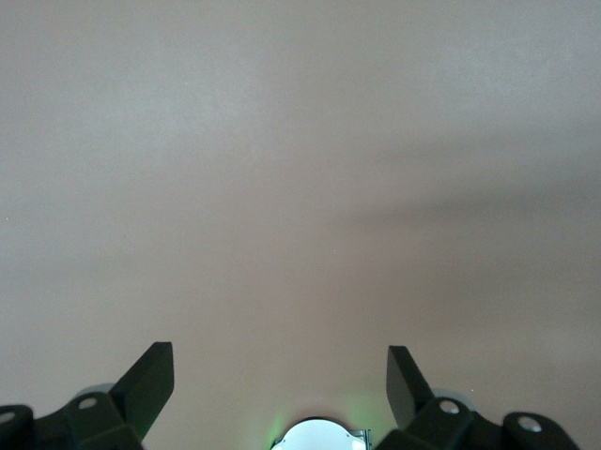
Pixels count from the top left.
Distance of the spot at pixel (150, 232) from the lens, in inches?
~23.7 in
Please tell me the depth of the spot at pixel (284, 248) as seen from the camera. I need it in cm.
~60.5 cm
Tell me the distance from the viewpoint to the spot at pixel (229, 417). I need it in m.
~0.699 m
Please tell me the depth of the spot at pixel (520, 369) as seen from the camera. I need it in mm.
~658 mm
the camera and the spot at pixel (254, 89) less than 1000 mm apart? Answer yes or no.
yes
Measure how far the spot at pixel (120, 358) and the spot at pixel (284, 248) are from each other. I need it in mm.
~375 mm
